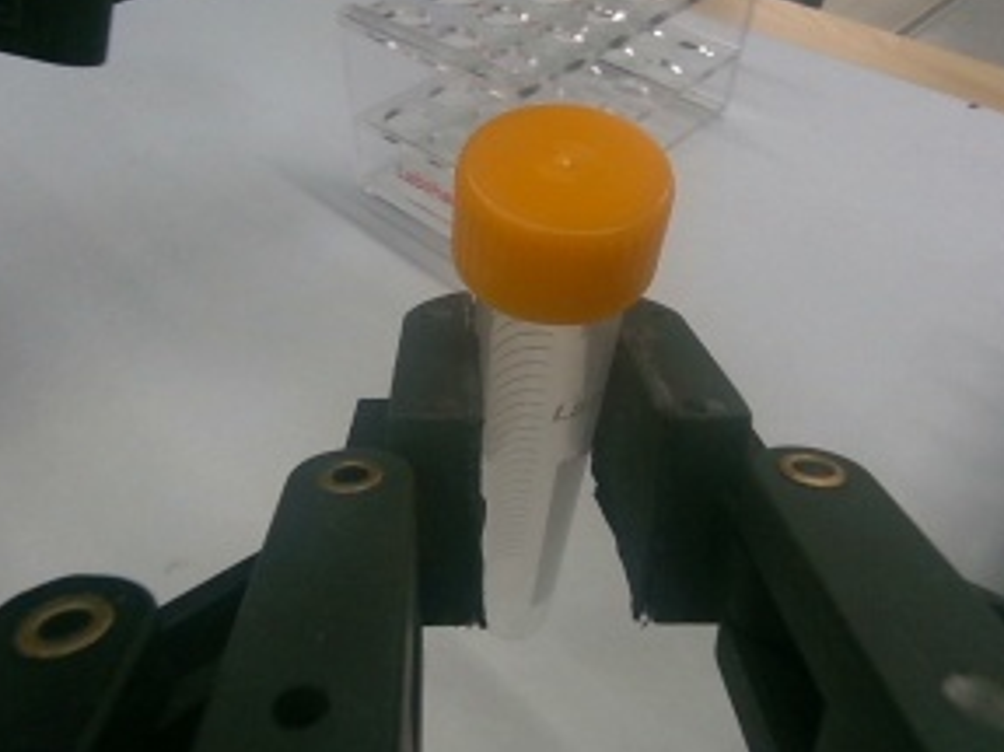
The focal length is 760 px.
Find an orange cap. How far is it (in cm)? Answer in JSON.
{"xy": [561, 166], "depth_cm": 6.9}
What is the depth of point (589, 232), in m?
0.064
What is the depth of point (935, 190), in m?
0.313
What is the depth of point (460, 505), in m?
0.079
